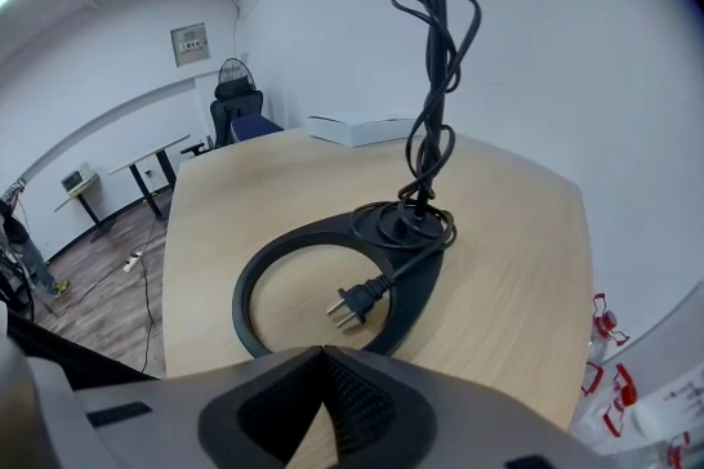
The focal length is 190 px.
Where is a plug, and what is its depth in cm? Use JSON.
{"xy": [359, 299], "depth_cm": 14.0}
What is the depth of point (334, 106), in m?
1.155
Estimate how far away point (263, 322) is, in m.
0.147
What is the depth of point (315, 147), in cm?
48.4
